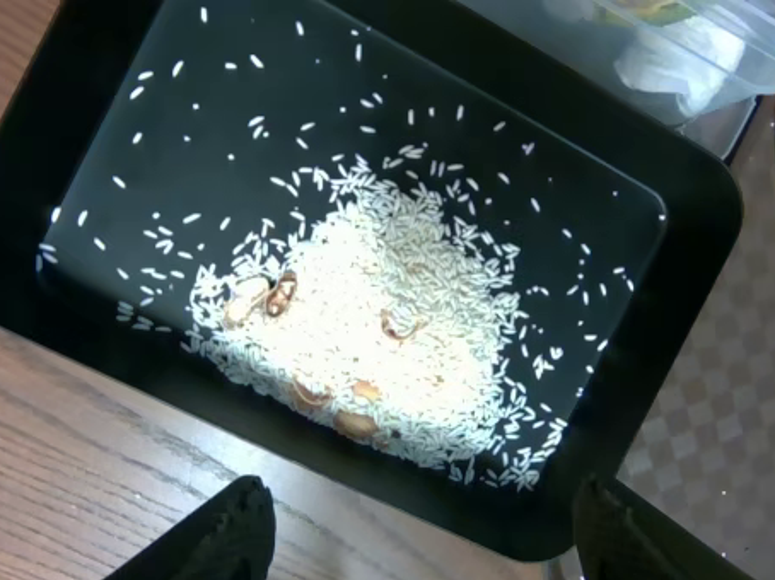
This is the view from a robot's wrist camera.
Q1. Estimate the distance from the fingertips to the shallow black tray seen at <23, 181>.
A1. 214 mm.

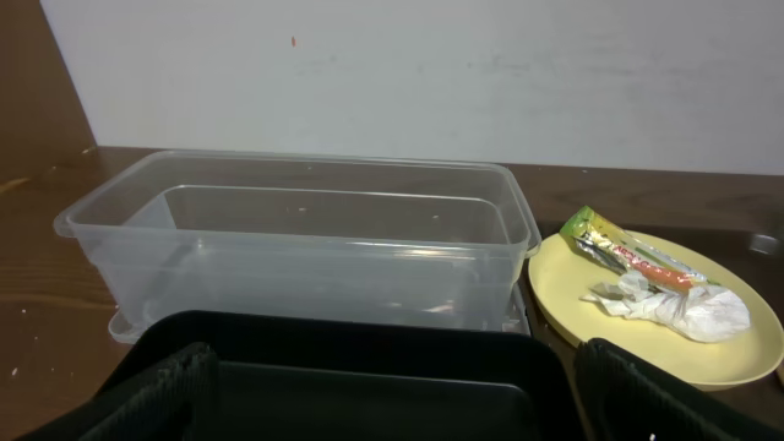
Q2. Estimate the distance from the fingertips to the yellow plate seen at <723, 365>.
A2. 313 mm.

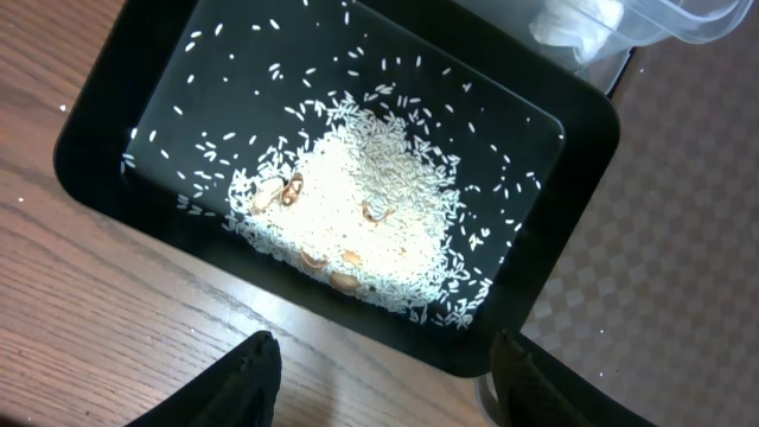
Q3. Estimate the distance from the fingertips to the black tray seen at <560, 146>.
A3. 219 mm.

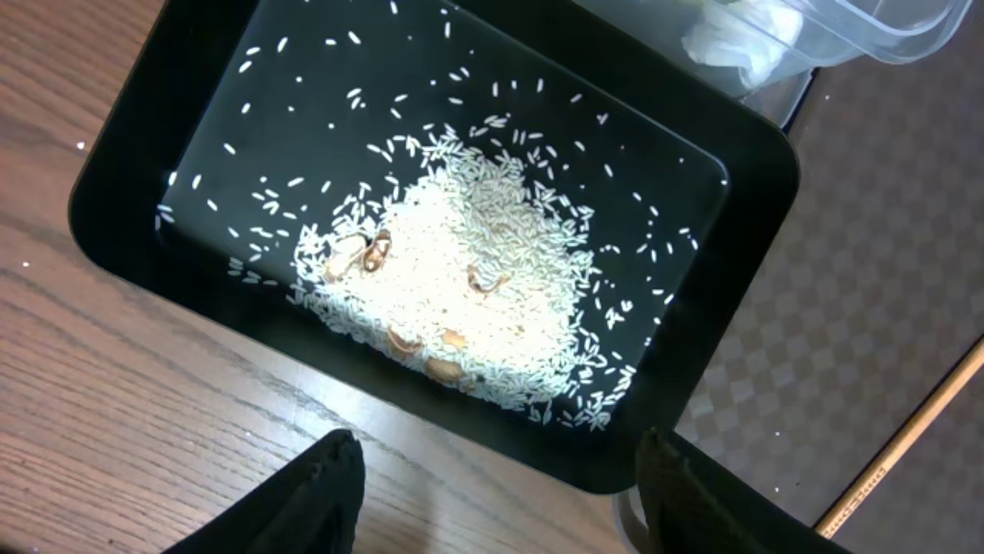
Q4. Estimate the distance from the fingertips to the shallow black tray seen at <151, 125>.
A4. 213 mm.

